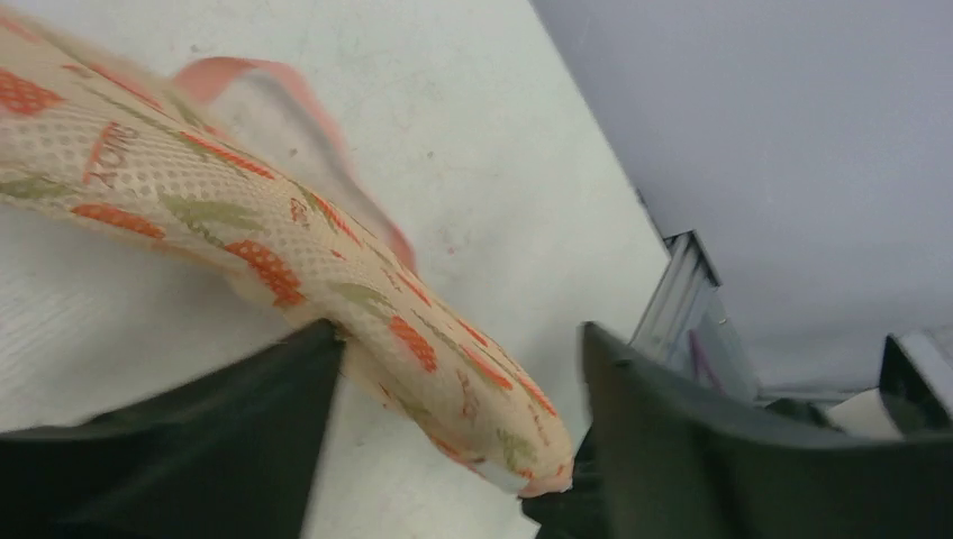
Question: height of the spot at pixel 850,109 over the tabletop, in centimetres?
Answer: 19.6 cm

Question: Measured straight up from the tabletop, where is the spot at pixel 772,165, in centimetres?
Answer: 11.9 cm

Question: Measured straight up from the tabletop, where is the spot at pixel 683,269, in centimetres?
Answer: 0.0 cm

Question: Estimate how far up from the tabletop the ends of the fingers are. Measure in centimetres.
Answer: 17.0 cm

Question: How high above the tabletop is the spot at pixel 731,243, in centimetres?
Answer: 4.3 cm

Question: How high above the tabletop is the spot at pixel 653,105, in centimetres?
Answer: 3.5 cm

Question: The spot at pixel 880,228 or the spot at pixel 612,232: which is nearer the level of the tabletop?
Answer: the spot at pixel 612,232

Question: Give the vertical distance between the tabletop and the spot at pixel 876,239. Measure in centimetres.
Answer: 18.2 cm

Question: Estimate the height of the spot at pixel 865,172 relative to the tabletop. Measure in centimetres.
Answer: 19.1 cm

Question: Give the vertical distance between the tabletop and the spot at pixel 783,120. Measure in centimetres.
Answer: 14.4 cm

